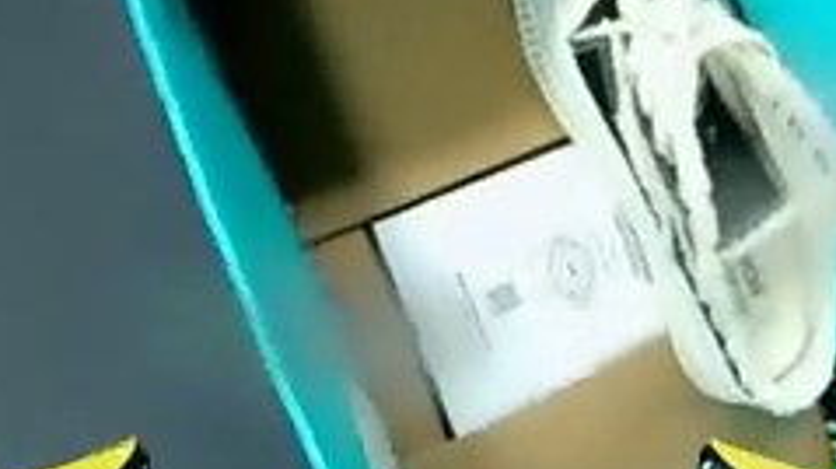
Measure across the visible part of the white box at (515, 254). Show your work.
Real size: about 11.2 cm
Edge pixels: (483, 180), (570, 382)
Size in pixels = sqrt((570 - 483)^2 + (382 - 180)^2) = 220 px
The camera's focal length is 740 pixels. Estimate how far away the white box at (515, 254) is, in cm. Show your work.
Depth = focal length * real size / size in pixels = 740 * 11.2 / 220 = 37.7 cm
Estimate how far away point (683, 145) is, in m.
0.275
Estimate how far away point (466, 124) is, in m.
0.358
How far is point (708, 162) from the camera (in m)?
0.322
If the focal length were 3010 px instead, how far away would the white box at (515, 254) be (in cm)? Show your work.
Depth = focal length * real size / size in pixels = 3010 * 11.2 / 220 = 153.2 cm
